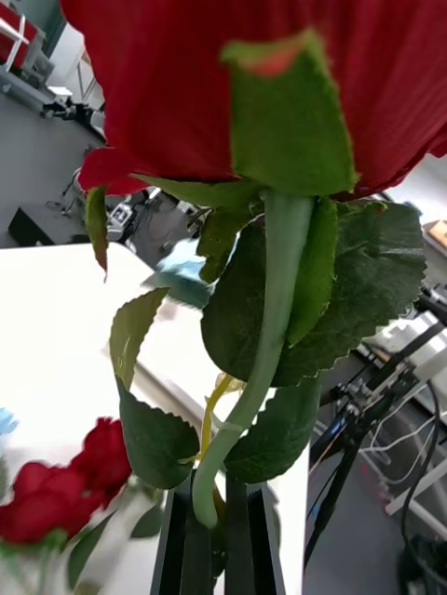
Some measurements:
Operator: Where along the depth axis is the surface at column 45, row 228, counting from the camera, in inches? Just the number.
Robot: 84.6
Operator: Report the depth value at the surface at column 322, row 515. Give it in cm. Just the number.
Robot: 137.4
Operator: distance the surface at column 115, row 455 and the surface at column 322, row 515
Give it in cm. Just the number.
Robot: 128.0
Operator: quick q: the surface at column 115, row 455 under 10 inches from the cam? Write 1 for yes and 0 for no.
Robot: 0
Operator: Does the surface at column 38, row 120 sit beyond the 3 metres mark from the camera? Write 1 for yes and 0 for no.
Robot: 1
